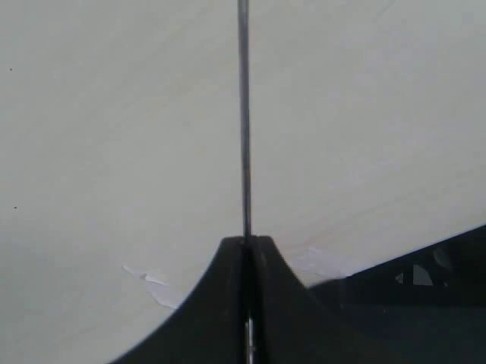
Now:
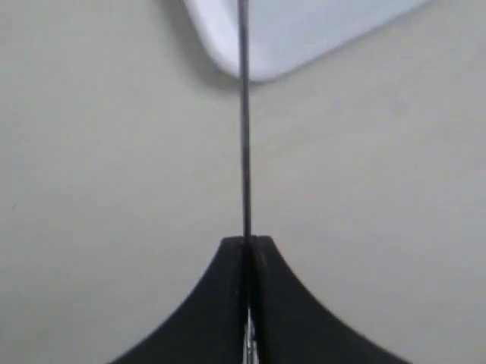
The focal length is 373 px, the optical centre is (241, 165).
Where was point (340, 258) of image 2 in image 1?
[346, 70]
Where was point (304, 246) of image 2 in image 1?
[306, 65]
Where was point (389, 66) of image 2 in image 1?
out of view
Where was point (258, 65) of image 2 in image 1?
out of view
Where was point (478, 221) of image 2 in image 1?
out of view
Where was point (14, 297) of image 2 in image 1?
[36, 163]
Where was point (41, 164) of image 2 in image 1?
[21, 21]
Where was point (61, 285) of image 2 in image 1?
[76, 144]
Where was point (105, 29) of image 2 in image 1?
out of view
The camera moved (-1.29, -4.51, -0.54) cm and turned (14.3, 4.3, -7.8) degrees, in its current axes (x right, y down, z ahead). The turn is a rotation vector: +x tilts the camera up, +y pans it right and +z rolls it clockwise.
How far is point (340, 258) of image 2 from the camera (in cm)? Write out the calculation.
In image 1: (346, 70)
Lens distortion: small
Corrected for the turn = (346, 70) rotated by (-14.3, -4.3, 7.8) degrees = (319, 178)
Shift in y = 178 - 258 = -80 px
Pixels from centre = 178 - 165 = 13 px
Depth = (focal length * move down - pixels from centre * move ahead) / shift = (373 * (-4.51) - 13 * (-0.54)) / (-80) = (-1682.23 - (-7.02)) / (-80) = -1675.21 / (-80) = 20.9 cm
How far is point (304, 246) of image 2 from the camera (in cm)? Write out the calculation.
In image 1: (306, 65)
Lens distortion: small
Corrected for the turn = (306, 65) rotated by (-14.3, -4.3, 7.8) degrees = (282, 168)
Shift in y = 168 - 246 = -78 px
Pixels from centre = 168 - 165 = 3 px
Depth = (focal length * move down - pixels from centre * move ahead) / shift = (373 * (-4.51) - 3 * (-0.54)) / (-78) = (-1682.23 - (-1.62)) / (-78) = -1680.61 / (-78) = 21.5 cm
